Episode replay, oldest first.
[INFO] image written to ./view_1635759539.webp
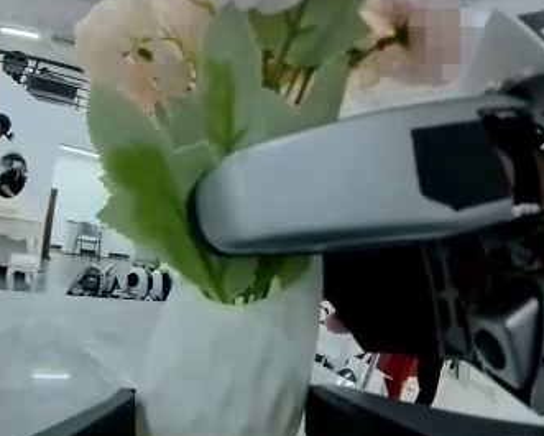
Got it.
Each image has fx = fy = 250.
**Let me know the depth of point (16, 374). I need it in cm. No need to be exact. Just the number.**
15

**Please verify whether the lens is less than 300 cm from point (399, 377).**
Yes

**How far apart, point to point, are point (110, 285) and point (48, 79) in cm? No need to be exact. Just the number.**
439

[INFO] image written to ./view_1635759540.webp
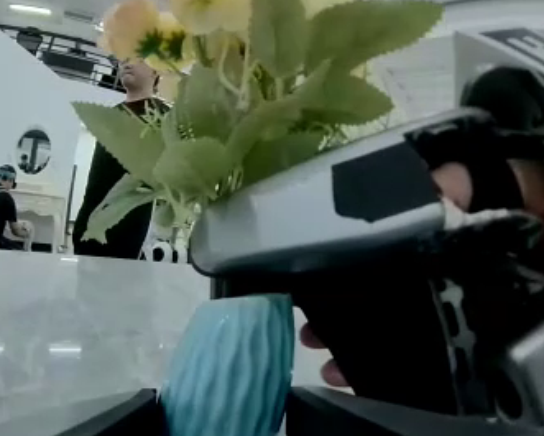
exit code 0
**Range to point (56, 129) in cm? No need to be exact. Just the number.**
241

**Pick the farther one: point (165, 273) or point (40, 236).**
point (40, 236)

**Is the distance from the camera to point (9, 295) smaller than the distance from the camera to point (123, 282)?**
Yes

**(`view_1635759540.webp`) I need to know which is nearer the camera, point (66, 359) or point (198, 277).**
point (66, 359)

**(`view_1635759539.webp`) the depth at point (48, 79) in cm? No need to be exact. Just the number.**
337

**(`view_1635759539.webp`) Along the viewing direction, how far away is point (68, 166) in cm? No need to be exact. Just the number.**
416

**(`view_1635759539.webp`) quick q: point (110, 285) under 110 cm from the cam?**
No

